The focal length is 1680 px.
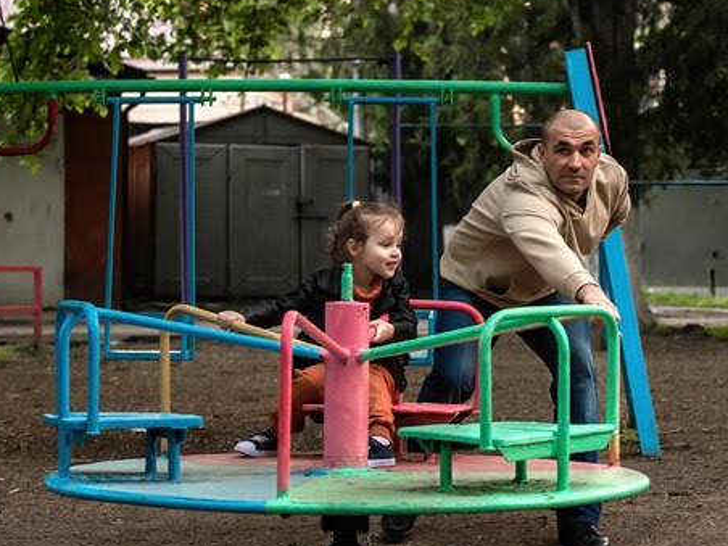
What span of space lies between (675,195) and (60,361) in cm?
2968

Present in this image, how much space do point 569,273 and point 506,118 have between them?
16612 millimetres

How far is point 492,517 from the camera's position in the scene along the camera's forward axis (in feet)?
20.8

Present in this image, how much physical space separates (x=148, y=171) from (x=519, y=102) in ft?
17.5

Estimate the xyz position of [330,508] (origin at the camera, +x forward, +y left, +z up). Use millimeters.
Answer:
(3931, 77, -548)

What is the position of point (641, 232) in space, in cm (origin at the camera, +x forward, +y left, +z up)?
(3277, -543, 79)

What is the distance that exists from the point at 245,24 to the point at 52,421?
11.1m

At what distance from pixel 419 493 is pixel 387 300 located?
3.74 feet

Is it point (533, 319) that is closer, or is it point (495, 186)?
point (533, 319)

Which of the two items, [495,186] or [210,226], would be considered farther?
[210,226]

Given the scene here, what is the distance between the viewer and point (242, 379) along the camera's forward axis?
12.5m

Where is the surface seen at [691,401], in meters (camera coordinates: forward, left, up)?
(10.44, -2.04, -0.80)

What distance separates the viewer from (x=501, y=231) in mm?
5353

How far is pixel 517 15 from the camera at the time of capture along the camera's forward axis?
61.8 feet

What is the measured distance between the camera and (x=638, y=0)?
59.2 feet

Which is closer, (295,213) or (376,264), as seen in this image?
(376,264)

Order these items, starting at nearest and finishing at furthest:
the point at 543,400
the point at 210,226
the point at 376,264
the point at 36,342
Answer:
the point at 376,264 → the point at 543,400 → the point at 36,342 → the point at 210,226

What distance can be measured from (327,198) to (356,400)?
62.4 feet

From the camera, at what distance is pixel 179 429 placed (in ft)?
14.9

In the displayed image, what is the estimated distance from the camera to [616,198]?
5584mm

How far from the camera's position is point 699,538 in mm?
5667

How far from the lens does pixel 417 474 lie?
4.70 m

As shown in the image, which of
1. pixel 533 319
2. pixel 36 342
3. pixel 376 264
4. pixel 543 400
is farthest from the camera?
pixel 36 342
